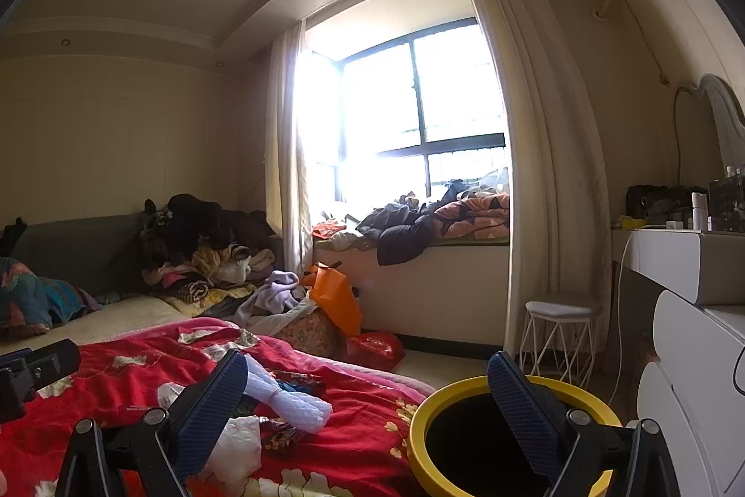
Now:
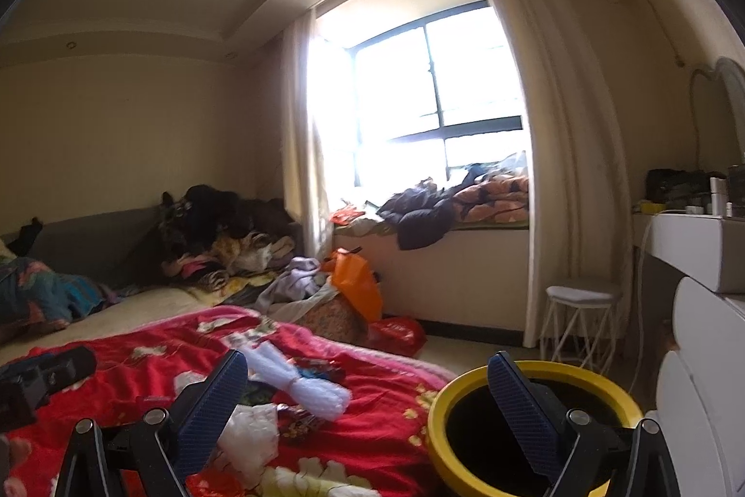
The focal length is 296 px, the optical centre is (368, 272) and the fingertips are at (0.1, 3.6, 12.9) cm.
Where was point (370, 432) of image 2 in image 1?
[351, 445]
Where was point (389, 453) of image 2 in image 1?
[370, 465]
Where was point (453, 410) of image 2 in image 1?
[434, 422]
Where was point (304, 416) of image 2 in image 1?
[285, 428]
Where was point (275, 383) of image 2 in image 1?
[256, 396]
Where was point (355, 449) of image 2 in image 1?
[337, 461]
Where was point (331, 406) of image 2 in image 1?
[312, 419]
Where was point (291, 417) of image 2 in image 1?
[273, 430]
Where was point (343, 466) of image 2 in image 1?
[326, 477]
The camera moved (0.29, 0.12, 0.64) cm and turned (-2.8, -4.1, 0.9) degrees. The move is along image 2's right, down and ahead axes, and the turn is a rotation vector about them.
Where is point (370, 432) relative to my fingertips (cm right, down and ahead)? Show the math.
Match in image 1: (351, 445)
Lens distortion: too large to triangulate
Depth by eye ≈ 31.1 cm
Right of the camera ≈ 0.2 cm
Down from the camera ≈ 18.8 cm
From the fingertips = (right, down, depth) - fingertips = (0.2, 18.8, 31.1) - (0.1, 3.6, 12.9) = (0.1, 15.2, 18.2) cm
Between the fingers? no
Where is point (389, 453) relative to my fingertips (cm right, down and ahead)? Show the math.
Match in image 1: (370, 465)
Lens distortion: too large to triangulate
Depth by eye ≈ 28.2 cm
Right of the camera ≈ 2.3 cm
Down from the camera ≈ 20.1 cm
From the fingertips = (right, down, depth) - fingertips = (2.3, 20.1, 28.2) - (0.1, 3.6, 12.9) = (2.2, 16.5, 15.3) cm
Between the fingers? no
